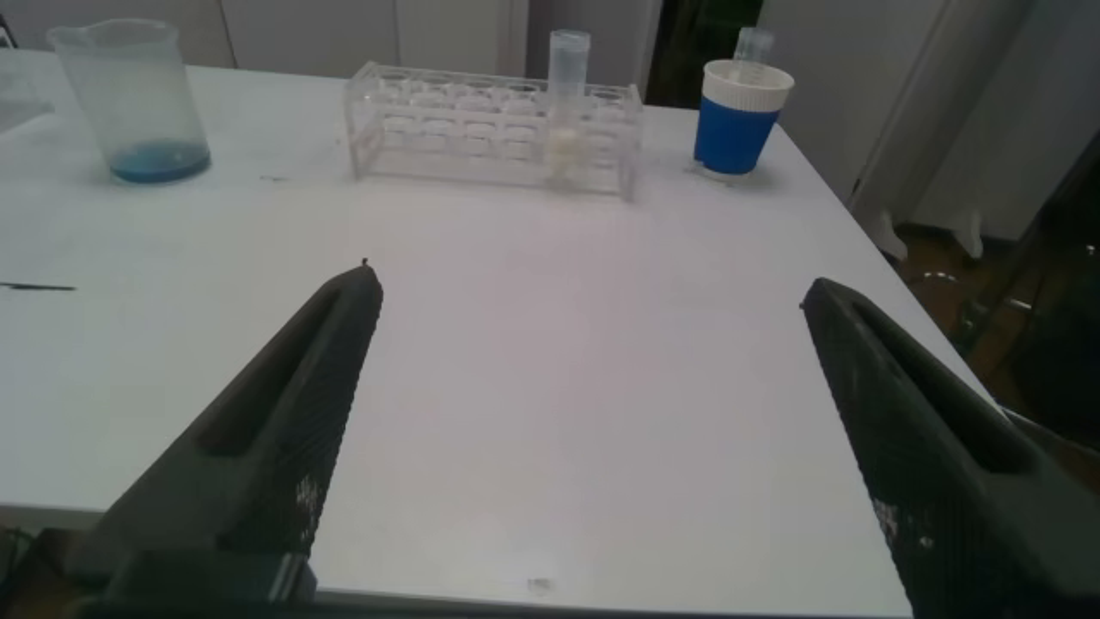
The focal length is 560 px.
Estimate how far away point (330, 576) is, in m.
0.22
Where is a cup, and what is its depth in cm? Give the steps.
Location: (746, 86)
Edges: (735, 176), (750, 63)
Span in the image = √((750 − 735)² + (176 − 63)²) = 114 px
Physical span ≈ 9.8 cm
Depth = focal length × physical span / span in the image = 560 × 9.8 / 114 = 48.1 cm
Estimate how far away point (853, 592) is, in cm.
23.2
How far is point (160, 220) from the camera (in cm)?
40.0
